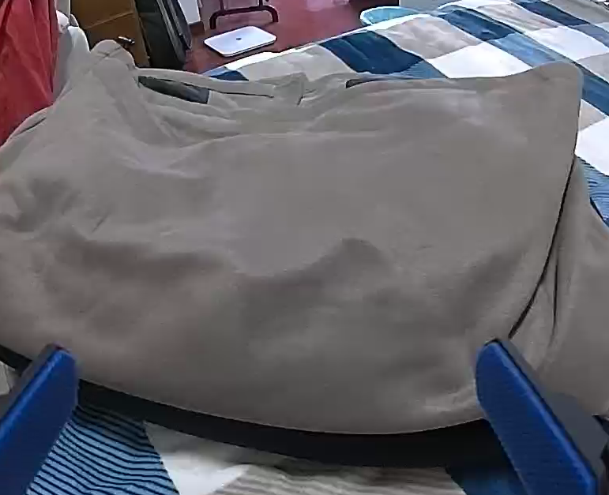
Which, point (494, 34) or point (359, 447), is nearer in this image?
point (359, 447)

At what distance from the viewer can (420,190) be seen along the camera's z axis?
29.9 cm

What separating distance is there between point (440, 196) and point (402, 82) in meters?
0.15

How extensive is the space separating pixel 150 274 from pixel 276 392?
10.3 centimetres

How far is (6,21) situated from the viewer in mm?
751

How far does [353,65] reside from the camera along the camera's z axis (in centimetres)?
80.0

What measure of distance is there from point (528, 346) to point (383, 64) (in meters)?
0.67

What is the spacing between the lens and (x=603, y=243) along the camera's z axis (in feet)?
0.93

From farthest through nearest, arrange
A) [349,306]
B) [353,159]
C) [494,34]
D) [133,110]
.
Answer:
1. [494,34]
2. [133,110]
3. [353,159]
4. [349,306]

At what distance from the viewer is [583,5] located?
44.15 inches

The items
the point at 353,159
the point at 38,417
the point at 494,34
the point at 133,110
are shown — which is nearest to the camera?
the point at 38,417

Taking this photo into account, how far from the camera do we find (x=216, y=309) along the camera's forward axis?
0.890 feet

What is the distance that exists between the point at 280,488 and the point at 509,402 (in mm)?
259

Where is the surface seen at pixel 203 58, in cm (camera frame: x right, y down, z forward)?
(-48.0, -90.3, 215.6)

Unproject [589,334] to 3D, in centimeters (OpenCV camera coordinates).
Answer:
(17.6, 5.6, 25.7)

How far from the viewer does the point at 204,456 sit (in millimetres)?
325

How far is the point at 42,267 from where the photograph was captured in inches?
11.53

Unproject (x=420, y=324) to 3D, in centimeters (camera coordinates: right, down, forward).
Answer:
(6.5, 4.4, 26.4)

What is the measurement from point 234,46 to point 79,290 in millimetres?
2186

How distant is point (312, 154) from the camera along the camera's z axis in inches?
13.30

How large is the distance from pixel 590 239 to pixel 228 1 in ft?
9.62

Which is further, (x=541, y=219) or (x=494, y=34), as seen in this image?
(x=494, y=34)

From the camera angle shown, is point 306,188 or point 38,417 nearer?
point 38,417
